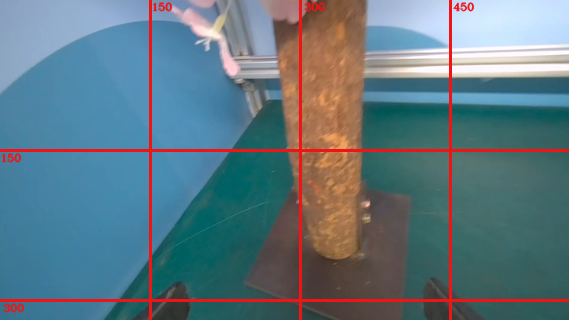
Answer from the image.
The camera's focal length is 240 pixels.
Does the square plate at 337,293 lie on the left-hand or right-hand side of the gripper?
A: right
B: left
A
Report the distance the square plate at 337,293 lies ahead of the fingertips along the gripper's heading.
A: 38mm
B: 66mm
B
